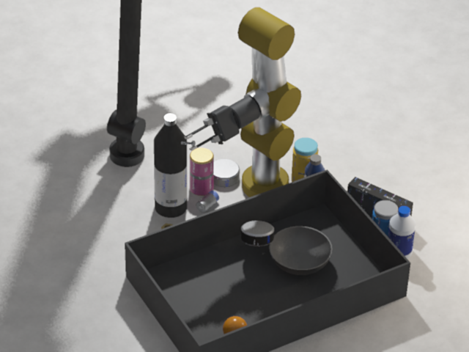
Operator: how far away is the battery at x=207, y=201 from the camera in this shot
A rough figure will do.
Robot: ~4.5 m
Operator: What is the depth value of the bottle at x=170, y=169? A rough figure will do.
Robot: ~4.4 m
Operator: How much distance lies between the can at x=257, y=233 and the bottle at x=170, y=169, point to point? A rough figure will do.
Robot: ~0.3 m
